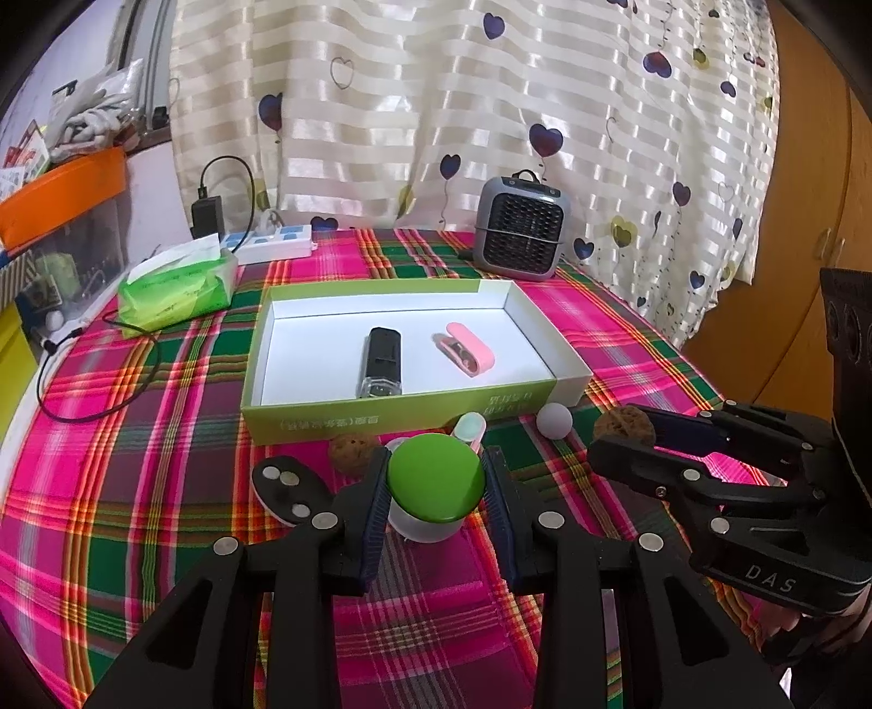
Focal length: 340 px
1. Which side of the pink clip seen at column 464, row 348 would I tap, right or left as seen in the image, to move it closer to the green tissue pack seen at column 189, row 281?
right
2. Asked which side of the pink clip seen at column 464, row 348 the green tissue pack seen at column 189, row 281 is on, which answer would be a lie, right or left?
right
